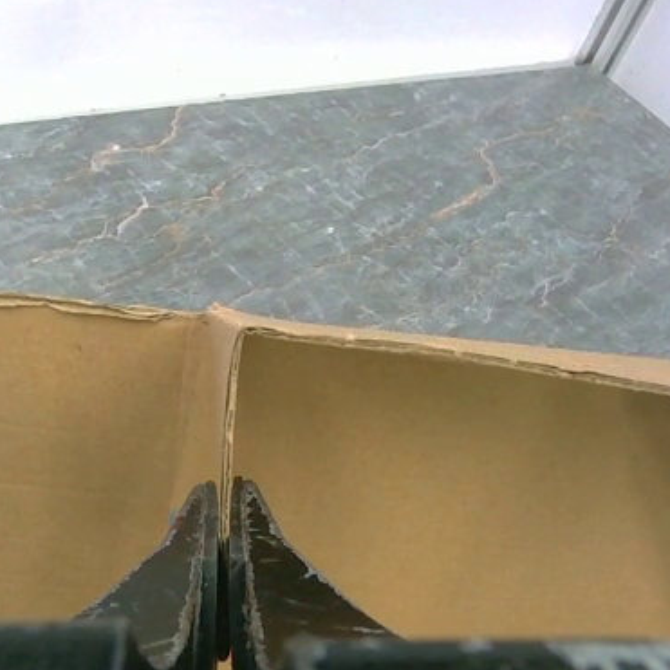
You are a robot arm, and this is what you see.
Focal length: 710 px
To get my fingers lined up with the box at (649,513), which way and how far do I move sideways? No need to be exact. Answer: Right: 12 cm
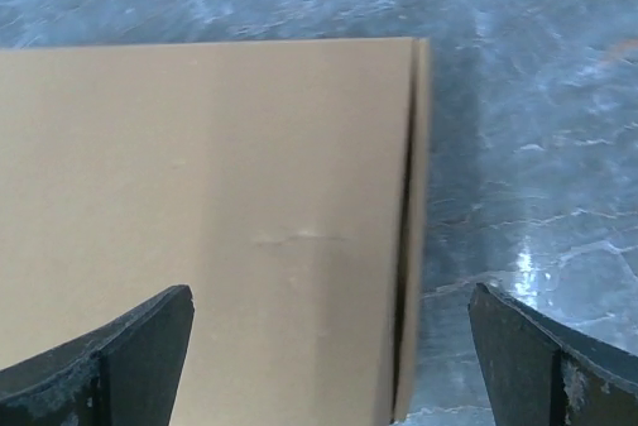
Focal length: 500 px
To get my fingers lined up with the box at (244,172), which way and how far do I move sideways? No need to be exact. Answer: Left: 4 cm
